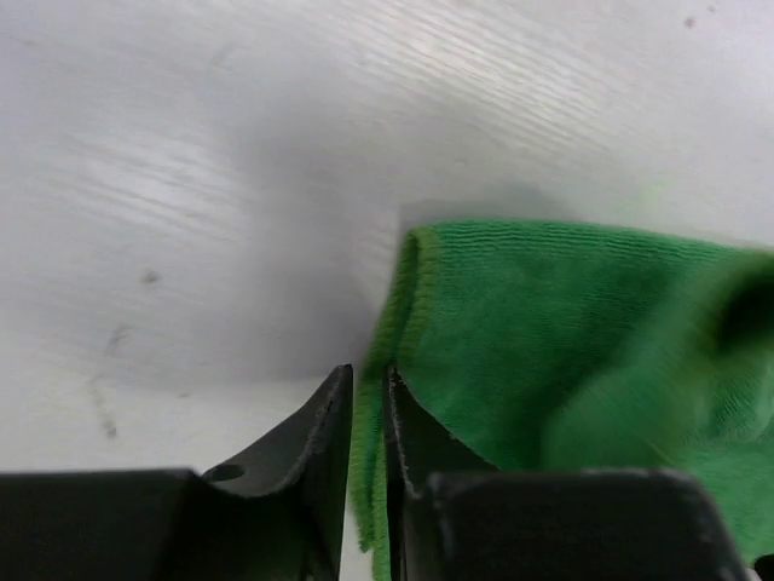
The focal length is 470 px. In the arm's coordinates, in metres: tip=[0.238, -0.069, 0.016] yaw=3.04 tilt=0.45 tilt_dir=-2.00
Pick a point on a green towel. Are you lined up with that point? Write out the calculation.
Green towel: pixel (565, 345)
Spot straight below the gripper: (366, 362)
Offset right in the picture ≈ 0.068 m
Offset up in the picture ≈ 0.001 m
Picture right, in the arm's axes = (cos(yaw), sin(yaw)) = (cos(3.04), sin(3.04)) = (-0.995, 0.101)
Picture up, in the arm's axes = (-sin(yaw), cos(yaw)) = (-0.101, -0.995)
Move = offset right × picture right + offset up × picture up = 0.068 × (-0.995, 0.101) + 0.001 × (-0.101, -0.995) = (-0.068, 0.006) m
Goal = tip + move = (0.238, -0.069) + (-0.068, 0.006) = (0.170, -0.063) m
Length of the move = √((-0.068)² + 0.006²) = 0.068 m
Lined up (within 0.02 m)? 0.068 ≥ 0.02, so no
